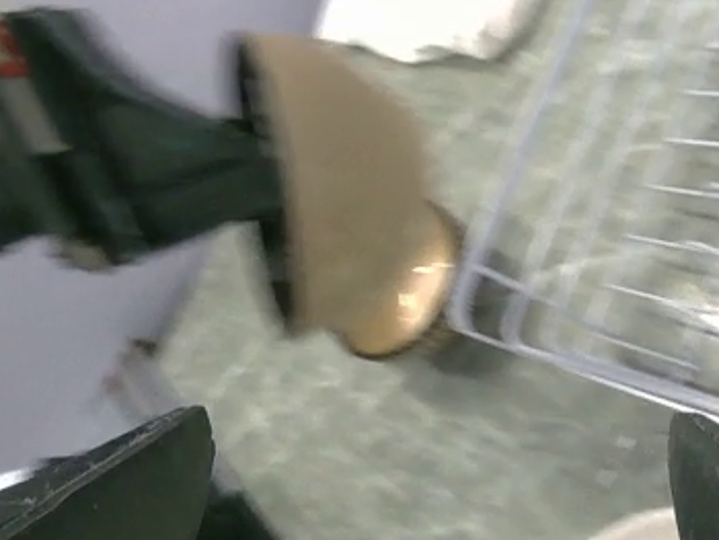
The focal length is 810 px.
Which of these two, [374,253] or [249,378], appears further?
[249,378]

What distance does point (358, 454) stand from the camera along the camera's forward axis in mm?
573

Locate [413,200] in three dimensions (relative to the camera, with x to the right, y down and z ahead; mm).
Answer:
(20, -25, 290)

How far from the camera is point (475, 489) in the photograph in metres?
0.485

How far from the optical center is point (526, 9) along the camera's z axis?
23.34 inches

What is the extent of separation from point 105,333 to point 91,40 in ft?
1.850

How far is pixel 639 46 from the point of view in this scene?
515 millimetres

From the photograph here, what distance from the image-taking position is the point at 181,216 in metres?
0.344

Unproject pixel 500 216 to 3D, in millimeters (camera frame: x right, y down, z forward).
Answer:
(97, -37, 554)

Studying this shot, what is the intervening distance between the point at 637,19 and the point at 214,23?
0.430 meters

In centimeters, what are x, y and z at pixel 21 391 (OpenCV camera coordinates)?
(-33.3, 12.2, 84.1)

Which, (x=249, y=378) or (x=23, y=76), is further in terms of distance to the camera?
(x=249, y=378)

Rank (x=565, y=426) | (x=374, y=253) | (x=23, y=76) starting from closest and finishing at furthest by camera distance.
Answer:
(x=374, y=253) → (x=23, y=76) → (x=565, y=426)

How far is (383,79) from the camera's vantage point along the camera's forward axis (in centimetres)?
71.5

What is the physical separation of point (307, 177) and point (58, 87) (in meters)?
0.118

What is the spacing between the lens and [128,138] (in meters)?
0.329

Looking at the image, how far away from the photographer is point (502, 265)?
1.758ft

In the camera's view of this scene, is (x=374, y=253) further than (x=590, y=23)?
No

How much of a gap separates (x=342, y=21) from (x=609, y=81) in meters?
0.299

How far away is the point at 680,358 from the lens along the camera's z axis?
41.4 centimetres

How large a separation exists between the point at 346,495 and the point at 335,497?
10mm

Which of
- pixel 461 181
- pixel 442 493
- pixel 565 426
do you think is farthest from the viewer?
pixel 461 181

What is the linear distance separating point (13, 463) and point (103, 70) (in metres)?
0.649
